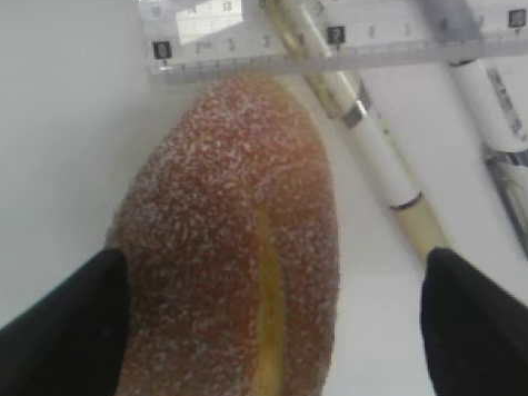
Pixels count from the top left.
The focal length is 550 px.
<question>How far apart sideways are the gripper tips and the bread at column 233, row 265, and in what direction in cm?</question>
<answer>Left by 0.9 cm</answer>
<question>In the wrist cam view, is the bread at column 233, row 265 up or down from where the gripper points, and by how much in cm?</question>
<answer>Up by 0.9 cm</answer>
